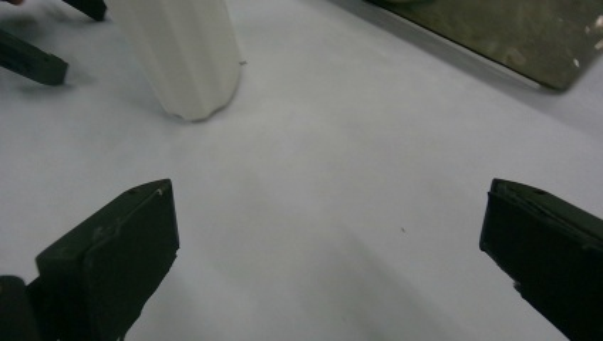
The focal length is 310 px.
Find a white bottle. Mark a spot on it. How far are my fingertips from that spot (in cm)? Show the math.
Where the fingertips would meet: at (325, 188), depth ≈ 11.2 cm
White bottle: at (178, 31), depth ≈ 14.9 cm
Ahead = object depth - fingertip depth = 14.9 - 11.2 = 3.7 cm
Right of the fingertips ≈ -6.8 cm
Down from the fingertips ≈ -7.3 cm
Distance = √(ahead² + right² + down²) = √(3.7² + (-6.8)² + (-7.3)²) = 10.6 cm
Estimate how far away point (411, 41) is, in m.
0.23
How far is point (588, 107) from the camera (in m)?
0.18
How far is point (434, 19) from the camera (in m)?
0.22
